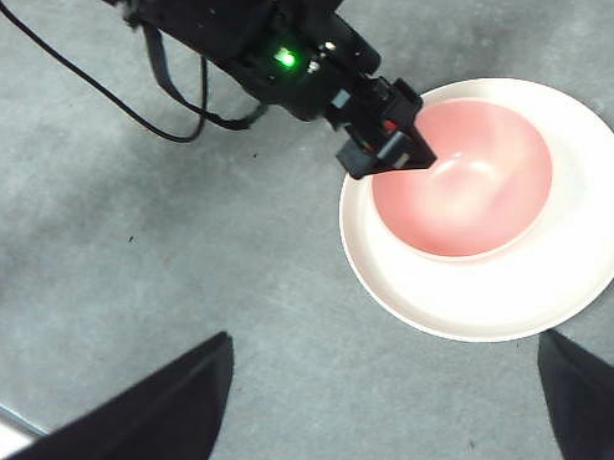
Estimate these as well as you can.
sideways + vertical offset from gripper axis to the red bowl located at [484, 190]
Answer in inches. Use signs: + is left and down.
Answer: -2.9, 2.4
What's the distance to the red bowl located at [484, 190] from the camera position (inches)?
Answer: 16.4
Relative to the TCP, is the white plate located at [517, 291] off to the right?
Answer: Yes.
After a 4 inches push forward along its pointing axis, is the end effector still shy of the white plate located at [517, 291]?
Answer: Yes.
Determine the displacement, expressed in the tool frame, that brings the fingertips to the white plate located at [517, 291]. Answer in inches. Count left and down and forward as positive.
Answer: -3.5, 4.4, 8.9
